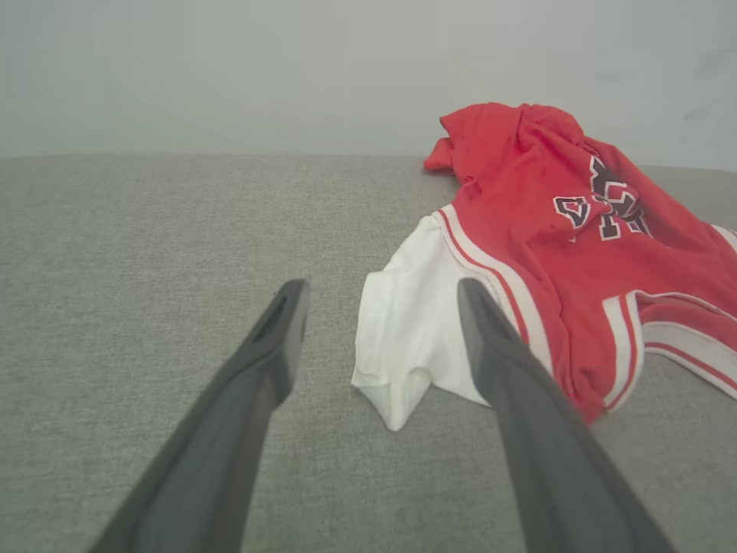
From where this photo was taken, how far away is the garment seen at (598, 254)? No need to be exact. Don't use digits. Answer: Twenty-six centimetres
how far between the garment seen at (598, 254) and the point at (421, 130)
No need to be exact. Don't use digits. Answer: Forty centimetres
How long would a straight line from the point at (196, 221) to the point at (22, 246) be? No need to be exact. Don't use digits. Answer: Eleven centimetres
